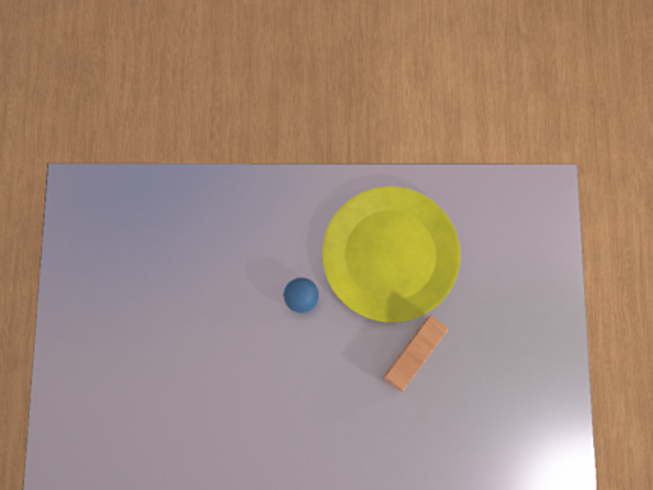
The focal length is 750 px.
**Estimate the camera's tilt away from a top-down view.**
approx. 11 degrees

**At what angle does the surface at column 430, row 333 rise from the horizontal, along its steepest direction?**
approx. 0 degrees

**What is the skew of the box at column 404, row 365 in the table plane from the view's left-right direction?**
approx. 52 degrees

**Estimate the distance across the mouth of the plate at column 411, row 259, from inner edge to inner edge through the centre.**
approx. 15.5 centimeters

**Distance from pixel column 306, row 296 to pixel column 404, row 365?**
approx. 12.9 centimeters

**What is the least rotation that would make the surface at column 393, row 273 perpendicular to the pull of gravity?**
approx. 0 degrees

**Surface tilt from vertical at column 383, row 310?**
approx. 67 degrees

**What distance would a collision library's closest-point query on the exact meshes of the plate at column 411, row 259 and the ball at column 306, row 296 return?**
approx. 1.5 centimeters

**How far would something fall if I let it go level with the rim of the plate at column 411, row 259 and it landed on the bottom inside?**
approx. 1.1 centimeters

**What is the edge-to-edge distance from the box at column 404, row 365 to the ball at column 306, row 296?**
approx. 10.7 centimeters

